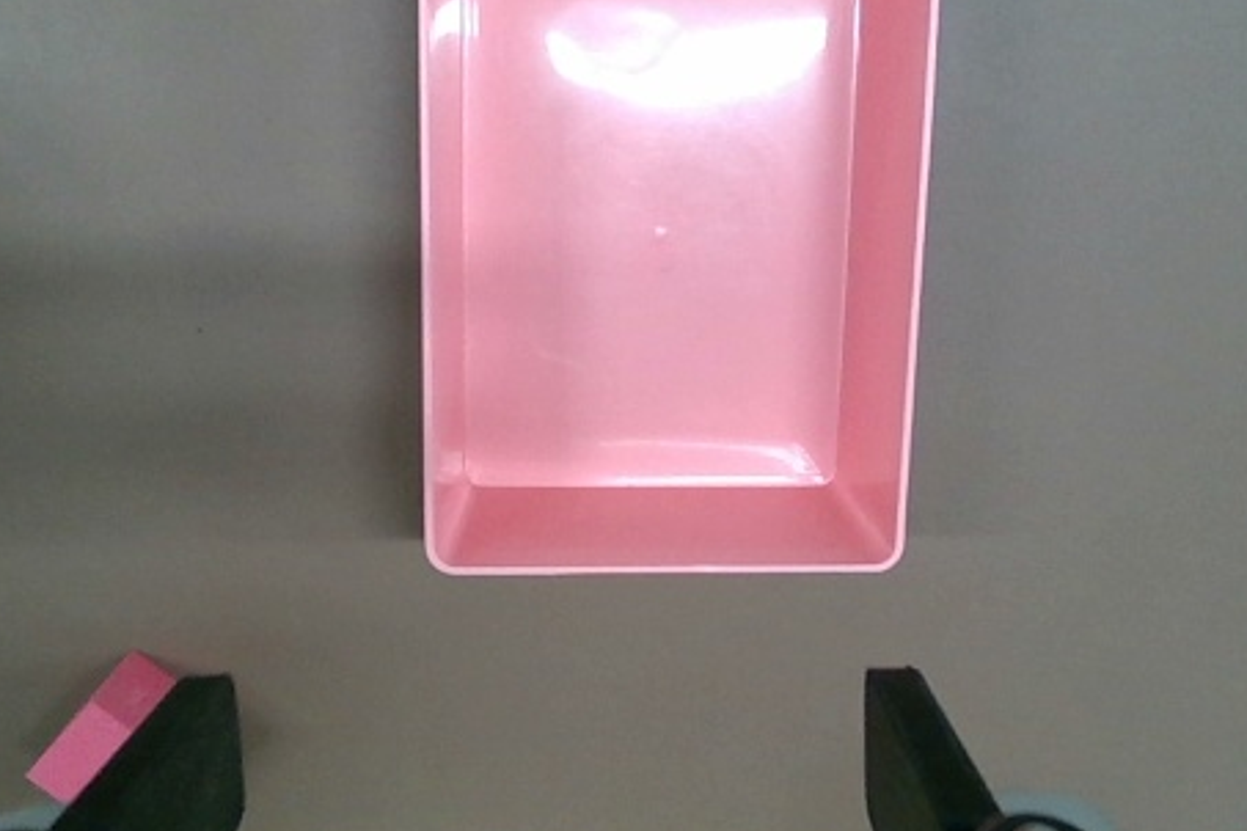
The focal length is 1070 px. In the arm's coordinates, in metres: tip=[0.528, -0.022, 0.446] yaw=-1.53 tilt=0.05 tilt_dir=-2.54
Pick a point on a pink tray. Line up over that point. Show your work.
Pink tray: pixel (909, 216)
Where the gripper would land: (575, 279)
Gap right in the picture ≈ 0.167 m
Gap up in the picture ≈ 0.040 m
Picture right, in the arm's axes = (cos(yaw), sin(yaw)) = (cos(-1.53), sin(-1.53)) = (0.041, -0.999)
Picture up, in the arm's axes = (-sin(yaw), cos(yaw)) = (0.999, 0.041)
Move = gap right · picture right + gap up · picture up = 0.167 · (0.041, -0.999) + 0.040 · (0.999, 0.041) = (0.047, -0.165) m
New position = tip + move = (0.528, -0.022) + (0.047, -0.165) = (0.575, -0.187) m
Distance to move = √(0.047² + (-0.165)²) = 0.172 m
Already lined up (within 0.02 m)? 0.172 ≥ 0.02, so no
